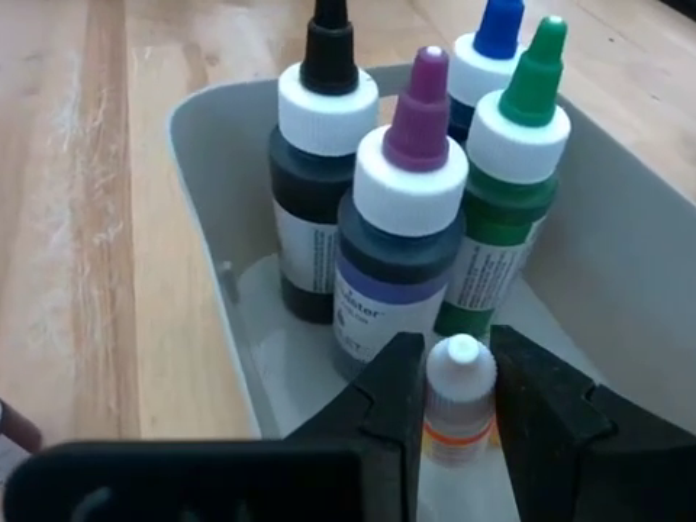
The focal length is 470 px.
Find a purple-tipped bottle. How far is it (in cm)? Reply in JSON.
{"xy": [400, 222], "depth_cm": 11.5}
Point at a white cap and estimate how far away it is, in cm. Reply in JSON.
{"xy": [326, 122], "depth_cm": 13.1}
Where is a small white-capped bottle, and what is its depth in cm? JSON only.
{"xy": [461, 363], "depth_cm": 9.0}
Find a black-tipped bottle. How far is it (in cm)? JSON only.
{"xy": [326, 92], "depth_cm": 13.0}
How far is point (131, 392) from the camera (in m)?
0.168
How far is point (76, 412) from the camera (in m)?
0.160
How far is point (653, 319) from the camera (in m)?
0.162
